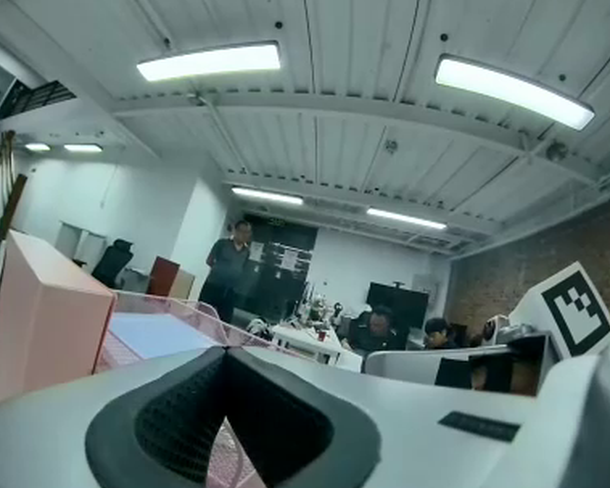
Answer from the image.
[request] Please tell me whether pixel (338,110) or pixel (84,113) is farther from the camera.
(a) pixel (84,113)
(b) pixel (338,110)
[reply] a
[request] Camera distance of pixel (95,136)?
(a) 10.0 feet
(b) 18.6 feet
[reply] a
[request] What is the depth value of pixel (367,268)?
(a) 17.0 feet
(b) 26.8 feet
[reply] a
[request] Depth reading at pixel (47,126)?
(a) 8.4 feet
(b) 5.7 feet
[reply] a
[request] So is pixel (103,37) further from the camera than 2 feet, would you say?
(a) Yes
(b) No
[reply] a
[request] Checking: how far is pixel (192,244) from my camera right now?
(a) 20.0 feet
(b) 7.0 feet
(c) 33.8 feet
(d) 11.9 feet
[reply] d
